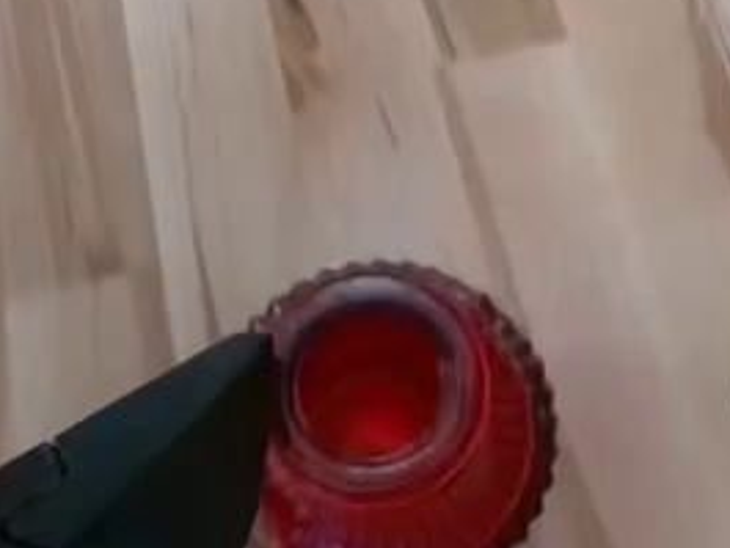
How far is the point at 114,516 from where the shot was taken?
2.65 inches

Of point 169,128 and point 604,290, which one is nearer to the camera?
point 604,290

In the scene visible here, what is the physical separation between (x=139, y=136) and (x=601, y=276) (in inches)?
5.59

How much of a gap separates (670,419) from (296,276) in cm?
11.0

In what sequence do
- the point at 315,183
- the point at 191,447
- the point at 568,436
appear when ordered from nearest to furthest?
1. the point at 191,447
2. the point at 568,436
3. the point at 315,183

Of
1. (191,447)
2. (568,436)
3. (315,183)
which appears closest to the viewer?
(191,447)

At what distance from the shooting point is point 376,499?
142 mm

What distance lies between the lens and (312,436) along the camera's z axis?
5.56 inches

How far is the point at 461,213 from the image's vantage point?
0.256 meters

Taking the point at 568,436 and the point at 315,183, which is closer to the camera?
the point at 568,436

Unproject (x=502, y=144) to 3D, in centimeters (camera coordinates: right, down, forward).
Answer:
(4.1, -3.9, 26.2)

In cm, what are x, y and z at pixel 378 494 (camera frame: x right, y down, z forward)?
(0.3, 3.4, 14.2)

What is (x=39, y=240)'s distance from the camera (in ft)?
0.861

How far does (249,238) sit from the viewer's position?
10.18 inches

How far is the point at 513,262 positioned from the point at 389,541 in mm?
123

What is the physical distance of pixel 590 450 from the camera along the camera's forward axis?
0.234 metres

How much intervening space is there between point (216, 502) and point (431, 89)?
0.199m

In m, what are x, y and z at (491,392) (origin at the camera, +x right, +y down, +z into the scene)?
(0.021, 0.019, 0.145)

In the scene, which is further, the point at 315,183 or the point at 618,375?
the point at 315,183

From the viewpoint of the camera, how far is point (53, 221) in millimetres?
264

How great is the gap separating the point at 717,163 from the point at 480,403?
0.151 meters

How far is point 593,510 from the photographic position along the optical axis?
0.230m

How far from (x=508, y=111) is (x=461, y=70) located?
0.020 metres
